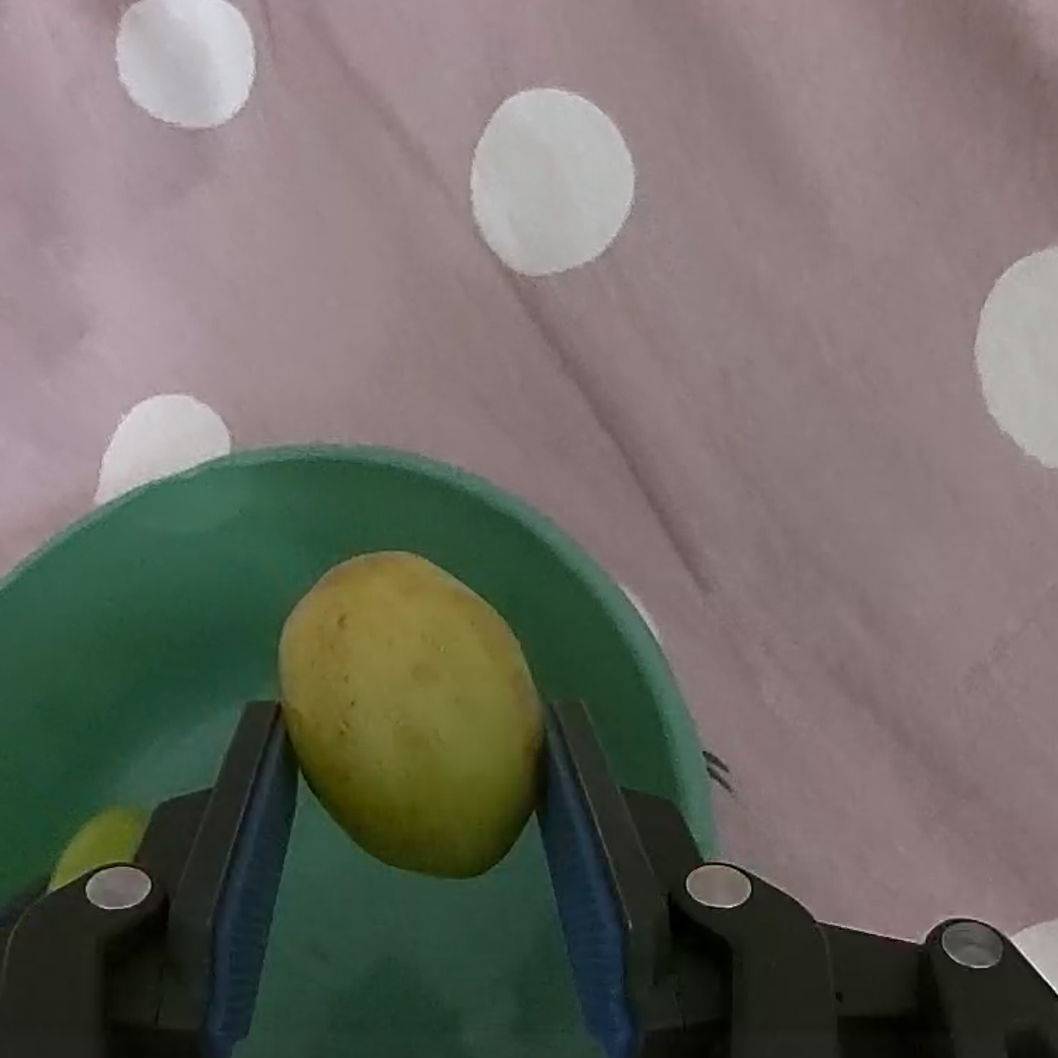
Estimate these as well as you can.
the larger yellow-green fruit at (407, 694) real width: 1.3 inches.
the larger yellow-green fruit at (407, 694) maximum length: 1.8 inches.
